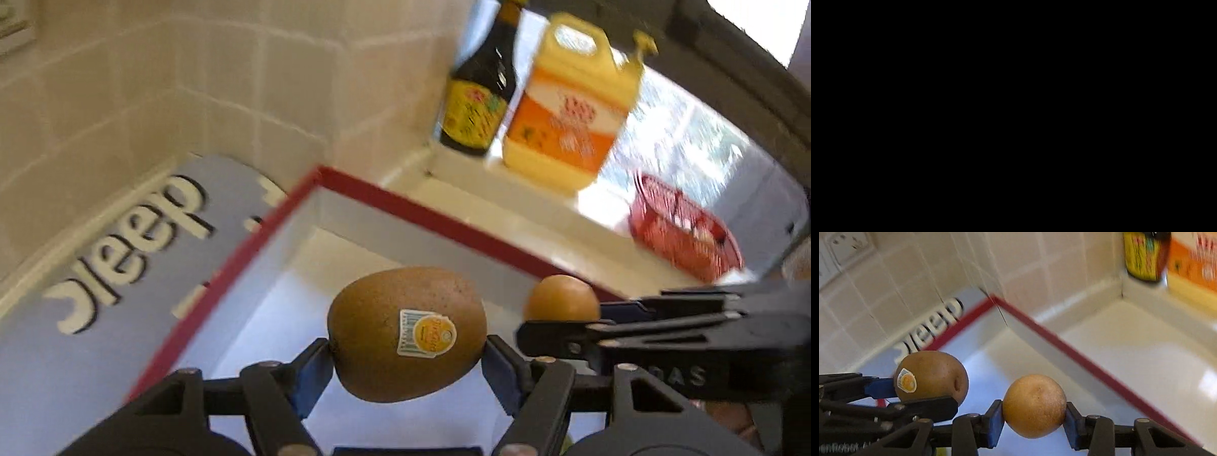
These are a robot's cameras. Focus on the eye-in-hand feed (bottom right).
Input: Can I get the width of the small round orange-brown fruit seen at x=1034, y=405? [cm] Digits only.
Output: 3.7
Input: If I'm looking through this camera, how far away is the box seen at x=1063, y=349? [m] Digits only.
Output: 0.230
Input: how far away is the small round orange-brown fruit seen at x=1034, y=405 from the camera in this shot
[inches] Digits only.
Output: 4.7
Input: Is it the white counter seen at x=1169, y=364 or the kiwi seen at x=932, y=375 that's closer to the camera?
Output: kiwi
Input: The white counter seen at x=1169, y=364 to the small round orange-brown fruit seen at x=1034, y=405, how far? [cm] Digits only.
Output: 28.0
